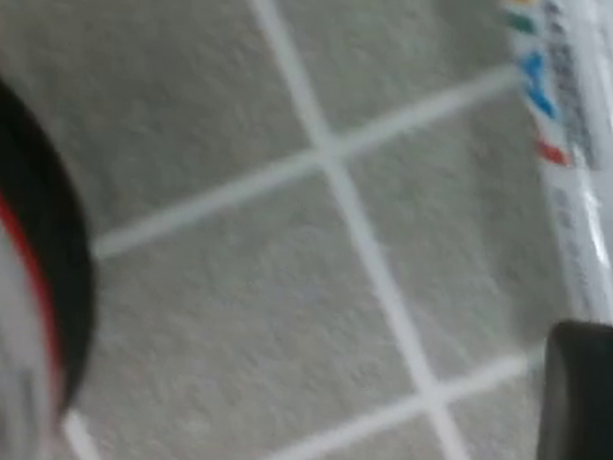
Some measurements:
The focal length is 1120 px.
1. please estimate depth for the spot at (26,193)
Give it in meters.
Roughly 0.126 m.
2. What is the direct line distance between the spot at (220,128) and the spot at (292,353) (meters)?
0.032 m or so.
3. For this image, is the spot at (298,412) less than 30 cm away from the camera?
Yep
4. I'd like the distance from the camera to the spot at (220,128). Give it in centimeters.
Looks like 14.4 cm.
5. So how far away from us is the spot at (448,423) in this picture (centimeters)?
15.7 cm.
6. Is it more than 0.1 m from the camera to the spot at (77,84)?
Yep
